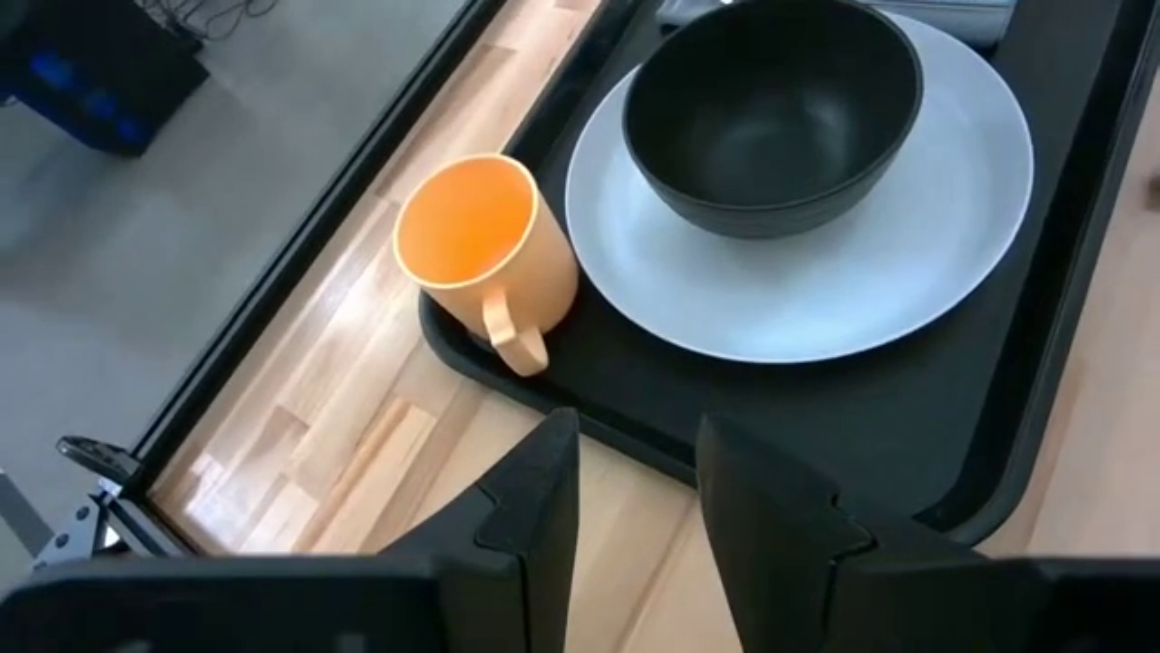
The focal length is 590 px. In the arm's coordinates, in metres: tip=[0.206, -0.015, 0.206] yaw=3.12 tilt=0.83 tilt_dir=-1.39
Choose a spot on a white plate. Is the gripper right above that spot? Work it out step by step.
White plate: pixel (803, 298)
Spot straight below the gripper: (699, 555)
Gap right in the image ~ 0.070 m
Gap up in the image ~ 0.133 m
Image right, in the arm's axes = (cos(yaw), sin(yaw)) = (cos(3.12), sin(3.12)) = (-1.000, 0.022)
Image up, in the arm's axes = (-sin(yaw), cos(yaw)) = (-0.022, -1.000)
Move = gap right * image right + gap up * image up = 0.070 * (-1.000, 0.022) + 0.133 * (-0.022, -1.000) = (-0.073, -0.131) m
New position = tip + move = (0.206, -0.015) + (-0.073, -0.131) = (0.133, -0.146) m
Length of the move = sqrt((-0.073)**2 + (-0.131)**2) = 0.150 m
Lined up (within 0.02 m)? 0.150 >= 0.02, so no
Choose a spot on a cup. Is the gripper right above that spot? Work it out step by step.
Cup: pixel (484, 242)
Spot straight below the gripper: (699, 555)
Gap right in the image ~ -0.116 m
Gap up in the image ~ 0.185 m
Image right, in the arm's axes = (cos(yaw), sin(yaw)) = (cos(3.12), sin(3.12)) = (-1.000, 0.022)
Image up, in the arm's axes = (-sin(yaw), cos(yaw)) = (-0.022, -1.000)
Move = gap right * image right + gap up * image up = -0.116 * (-1.000, 0.022) + 0.185 * (-0.022, -1.000) = (0.112, -0.188) m
New position = tip + move = (0.206, -0.015) + (0.112, -0.188) = (0.318, -0.203) m
Length of the move = sqrt(0.112**2 + (-0.188)**2) = 0.219 m
Lined up (within 0.02 m)? 0.219 >= 0.02, so no
